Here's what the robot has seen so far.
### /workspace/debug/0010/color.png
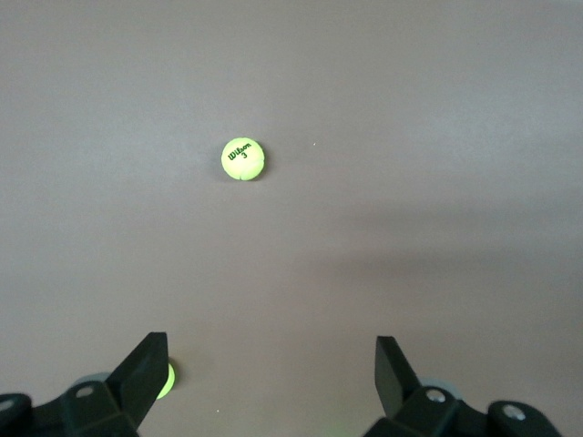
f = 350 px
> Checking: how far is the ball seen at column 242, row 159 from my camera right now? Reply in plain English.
Maybe 54.9 centimetres.
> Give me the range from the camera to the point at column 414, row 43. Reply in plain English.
Estimated at 58.8 centimetres.
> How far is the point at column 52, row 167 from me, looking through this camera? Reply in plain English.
Somewhere near 60.3 centimetres.
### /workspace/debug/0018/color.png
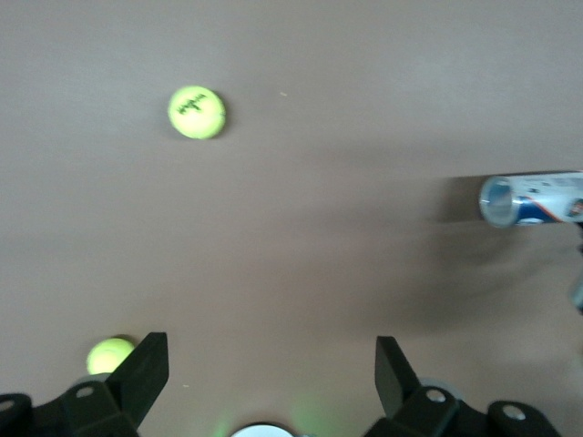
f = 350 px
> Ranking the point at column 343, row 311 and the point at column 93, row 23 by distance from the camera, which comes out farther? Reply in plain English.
The more distant is the point at column 343, row 311.
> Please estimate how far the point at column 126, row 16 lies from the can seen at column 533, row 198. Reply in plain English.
Just about 61.7 centimetres.
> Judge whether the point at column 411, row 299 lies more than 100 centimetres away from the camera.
No.
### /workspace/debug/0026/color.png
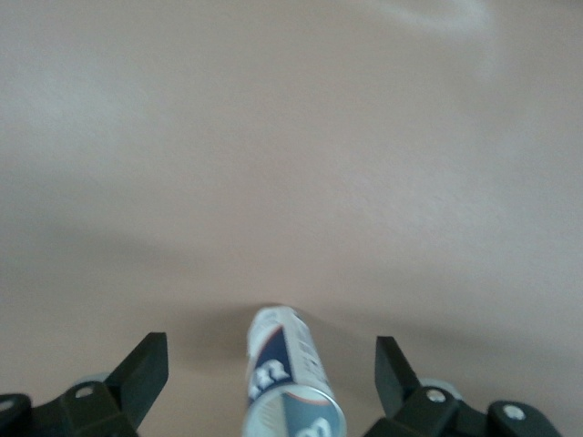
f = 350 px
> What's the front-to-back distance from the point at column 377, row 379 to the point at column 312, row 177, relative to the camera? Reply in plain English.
by 31.1 centimetres
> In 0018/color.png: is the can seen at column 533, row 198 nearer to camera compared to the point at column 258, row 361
Yes.
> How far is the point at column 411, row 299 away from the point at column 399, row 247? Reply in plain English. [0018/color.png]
About 10.3 centimetres.
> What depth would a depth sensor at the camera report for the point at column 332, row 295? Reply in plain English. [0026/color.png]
The point at column 332, row 295 sits about 47.3 centimetres away.
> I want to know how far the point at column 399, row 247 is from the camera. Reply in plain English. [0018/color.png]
Roughly 59.1 centimetres from the viewpoint.
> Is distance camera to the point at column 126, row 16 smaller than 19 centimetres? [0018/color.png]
No.
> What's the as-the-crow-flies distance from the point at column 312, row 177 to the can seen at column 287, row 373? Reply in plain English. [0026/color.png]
It comes to 25.2 centimetres.
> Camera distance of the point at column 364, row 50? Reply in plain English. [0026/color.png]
It's roughly 44.9 centimetres from the lens.
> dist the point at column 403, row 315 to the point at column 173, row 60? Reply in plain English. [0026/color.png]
Around 44.4 centimetres, point to point.
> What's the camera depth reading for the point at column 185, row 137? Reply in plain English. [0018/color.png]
The camera is 51.3 centimetres from the point at column 185, row 137.
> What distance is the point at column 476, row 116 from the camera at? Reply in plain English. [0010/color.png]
I'd say 60.7 centimetres.
